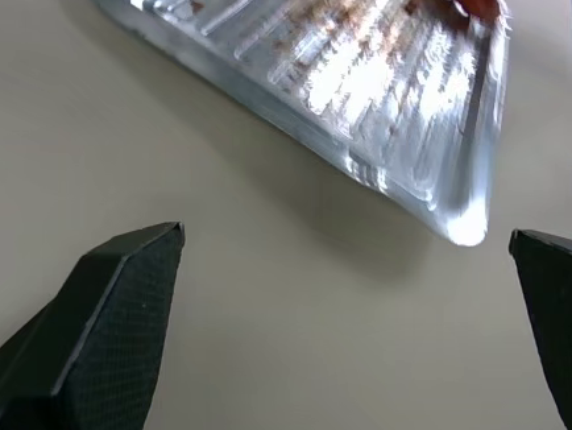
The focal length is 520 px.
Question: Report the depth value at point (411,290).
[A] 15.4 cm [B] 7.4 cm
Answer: [A]

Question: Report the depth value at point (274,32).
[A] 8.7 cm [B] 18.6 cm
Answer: [B]

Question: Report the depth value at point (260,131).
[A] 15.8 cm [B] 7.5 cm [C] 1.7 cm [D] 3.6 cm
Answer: [A]

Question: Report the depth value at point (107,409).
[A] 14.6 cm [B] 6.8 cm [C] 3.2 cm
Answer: [B]

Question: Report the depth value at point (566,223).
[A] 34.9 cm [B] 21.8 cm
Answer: [B]

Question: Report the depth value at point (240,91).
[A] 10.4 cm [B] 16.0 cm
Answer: [B]

